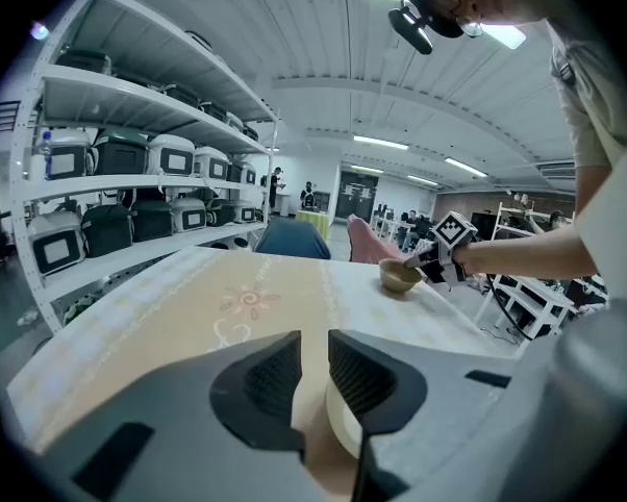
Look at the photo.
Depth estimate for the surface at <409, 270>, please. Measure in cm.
Somewhere near 40.3 centimetres.

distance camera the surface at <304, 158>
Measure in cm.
Around 463.1 centimetres.

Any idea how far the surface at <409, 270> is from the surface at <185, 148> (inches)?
They're about 50.9 inches apart.

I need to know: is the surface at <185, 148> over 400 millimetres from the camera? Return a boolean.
true

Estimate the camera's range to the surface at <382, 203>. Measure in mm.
I'd say 4861 millimetres.

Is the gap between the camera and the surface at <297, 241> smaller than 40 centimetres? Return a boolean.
false

